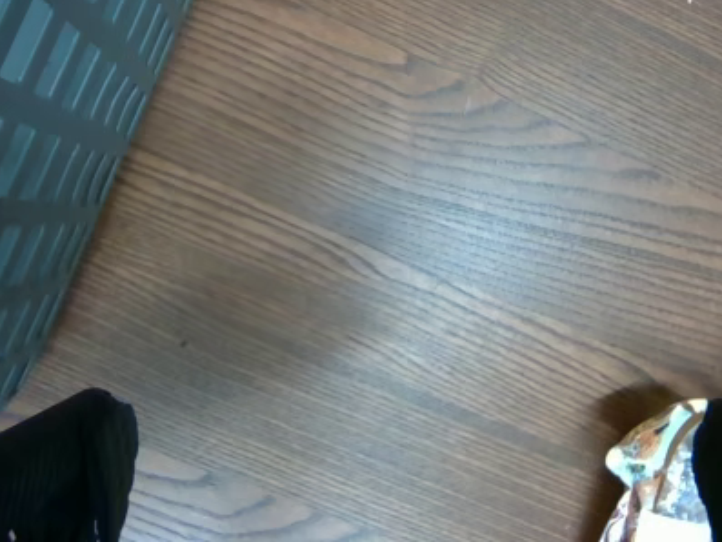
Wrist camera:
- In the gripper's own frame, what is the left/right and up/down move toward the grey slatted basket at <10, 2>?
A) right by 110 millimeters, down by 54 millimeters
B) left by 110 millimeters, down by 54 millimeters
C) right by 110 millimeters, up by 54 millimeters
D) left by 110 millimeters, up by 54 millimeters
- D
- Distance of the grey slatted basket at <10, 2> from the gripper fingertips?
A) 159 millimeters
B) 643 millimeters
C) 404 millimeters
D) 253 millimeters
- A
